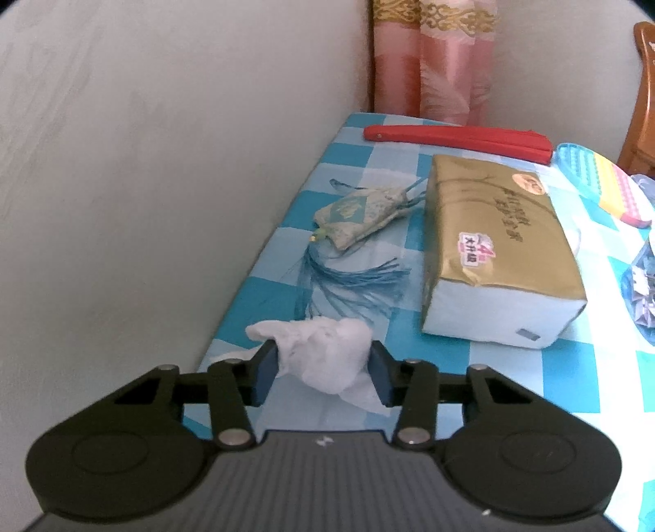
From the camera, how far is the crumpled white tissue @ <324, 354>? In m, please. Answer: 0.138
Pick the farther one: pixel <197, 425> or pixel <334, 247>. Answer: pixel <334, 247>
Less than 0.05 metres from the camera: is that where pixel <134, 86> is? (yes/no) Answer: no
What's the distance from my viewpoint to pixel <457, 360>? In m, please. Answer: 0.171
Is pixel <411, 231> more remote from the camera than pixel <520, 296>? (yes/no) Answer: yes
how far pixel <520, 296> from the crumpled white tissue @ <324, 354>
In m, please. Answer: 0.106
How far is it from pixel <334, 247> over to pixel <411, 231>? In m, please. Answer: 0.068
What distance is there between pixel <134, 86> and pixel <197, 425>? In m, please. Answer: 0.179
